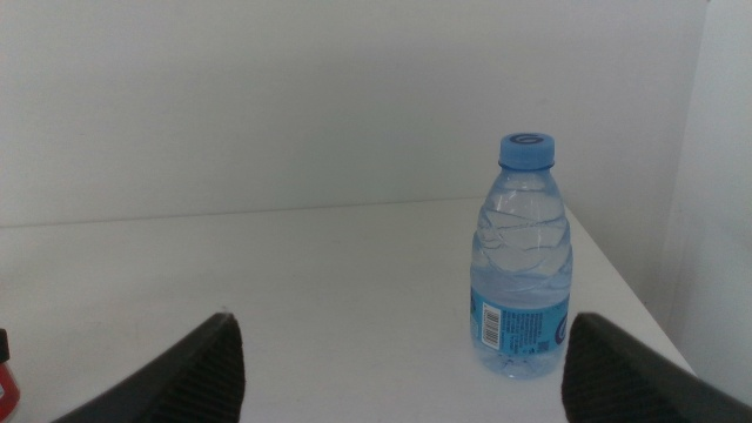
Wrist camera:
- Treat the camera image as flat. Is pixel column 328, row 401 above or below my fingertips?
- Pixel column 328, row 401 appears below the fingertips in the camera image.
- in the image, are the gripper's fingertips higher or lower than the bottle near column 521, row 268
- The gripper's fingertips are lower in the image.
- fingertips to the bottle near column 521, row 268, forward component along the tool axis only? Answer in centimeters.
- Around 20.3 cm to go.
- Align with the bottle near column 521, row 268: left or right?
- It's right for the bottle near column 521, row 268.
